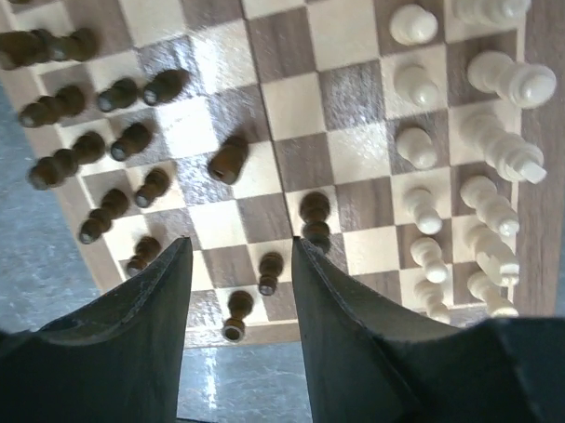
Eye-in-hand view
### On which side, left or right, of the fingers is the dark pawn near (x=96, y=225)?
Left.

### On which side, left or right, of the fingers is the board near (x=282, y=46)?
Right.

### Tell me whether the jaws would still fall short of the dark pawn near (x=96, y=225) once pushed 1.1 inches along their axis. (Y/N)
Y.

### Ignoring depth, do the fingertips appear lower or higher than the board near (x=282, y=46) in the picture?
Lower.

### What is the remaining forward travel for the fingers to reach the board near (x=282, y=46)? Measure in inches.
Approx. 3.9 inches.

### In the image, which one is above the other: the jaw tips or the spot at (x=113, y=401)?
The jaw tips.

